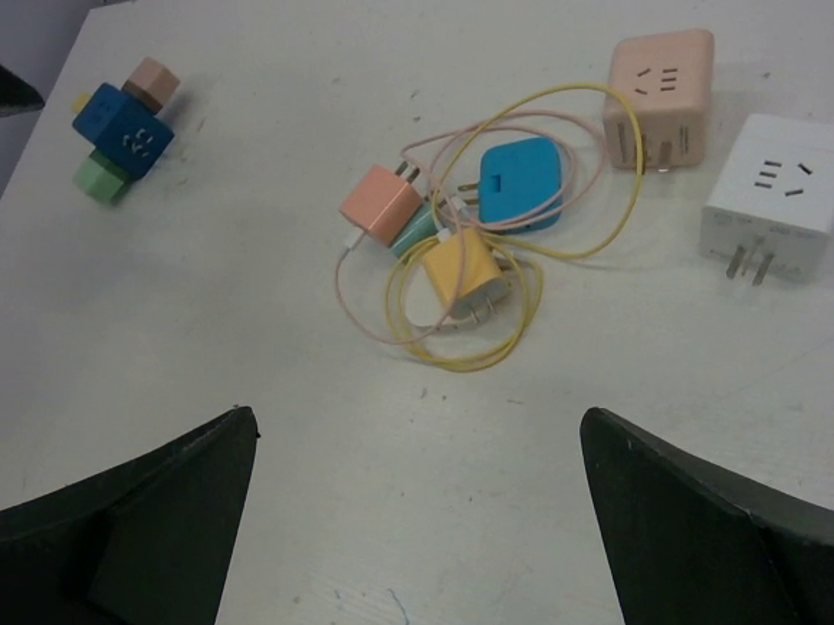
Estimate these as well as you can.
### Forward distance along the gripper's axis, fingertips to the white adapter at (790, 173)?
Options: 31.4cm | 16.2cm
16.2cm

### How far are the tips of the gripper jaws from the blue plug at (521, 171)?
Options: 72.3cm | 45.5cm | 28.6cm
28.6cm

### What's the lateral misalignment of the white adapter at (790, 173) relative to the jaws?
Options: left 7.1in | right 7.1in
right 7.1in

